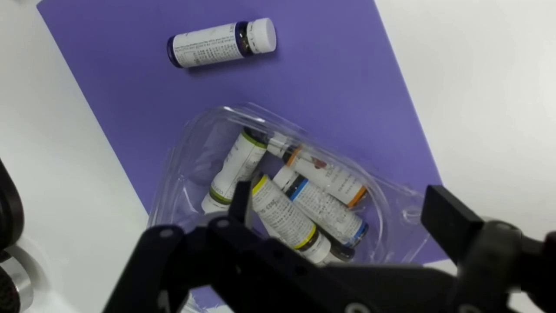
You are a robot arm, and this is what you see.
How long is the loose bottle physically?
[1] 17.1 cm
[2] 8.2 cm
[2] 8.2 cm
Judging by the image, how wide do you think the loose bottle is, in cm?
2.4 cm
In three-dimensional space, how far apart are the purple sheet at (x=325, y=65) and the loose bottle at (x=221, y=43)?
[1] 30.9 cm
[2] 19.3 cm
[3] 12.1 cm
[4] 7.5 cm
[4] 7.5 cm
